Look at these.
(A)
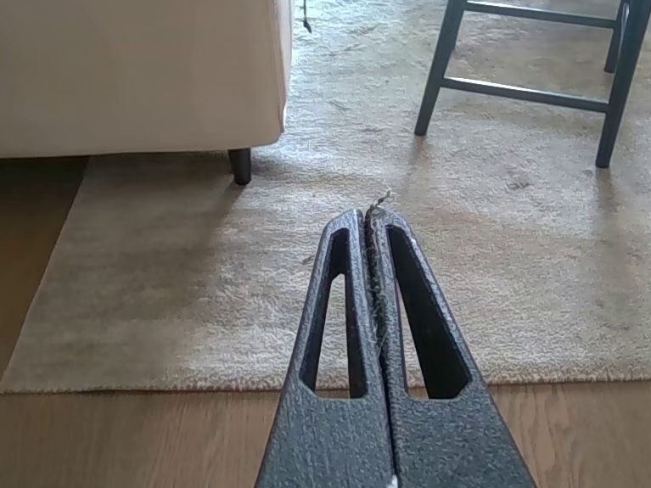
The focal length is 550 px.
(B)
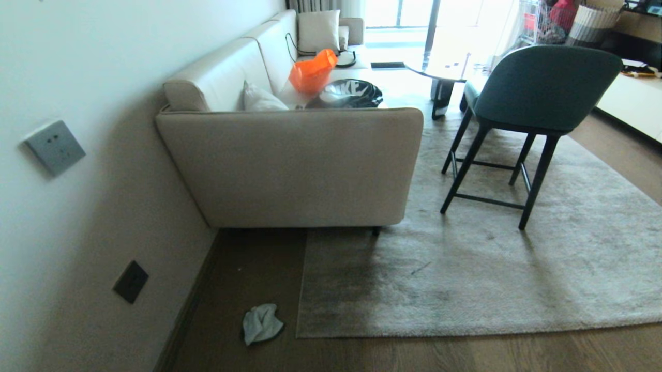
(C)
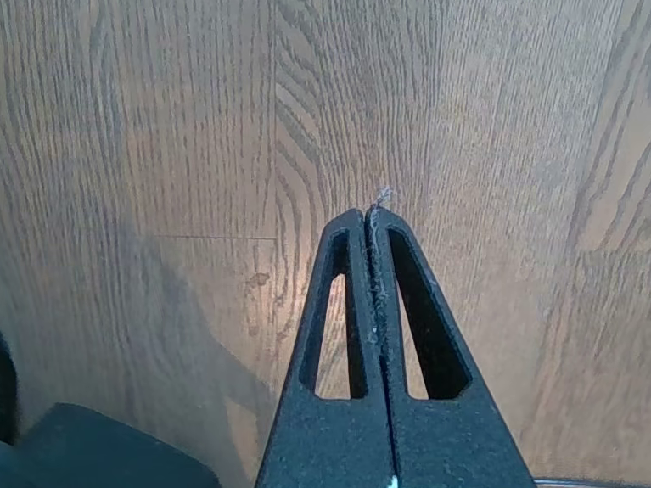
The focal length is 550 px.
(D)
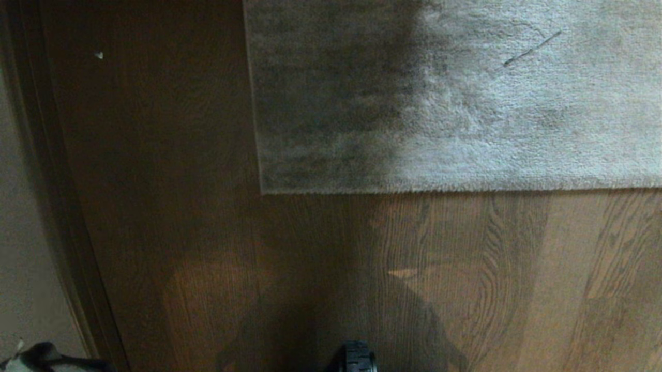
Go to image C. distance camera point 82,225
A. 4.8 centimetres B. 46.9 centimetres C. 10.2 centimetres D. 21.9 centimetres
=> B.
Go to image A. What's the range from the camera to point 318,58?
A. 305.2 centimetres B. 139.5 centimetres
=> B.
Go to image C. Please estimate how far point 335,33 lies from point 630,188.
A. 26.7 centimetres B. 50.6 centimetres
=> A.
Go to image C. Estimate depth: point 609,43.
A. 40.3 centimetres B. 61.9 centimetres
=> A.
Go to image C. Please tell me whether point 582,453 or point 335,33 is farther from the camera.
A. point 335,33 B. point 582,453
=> B.
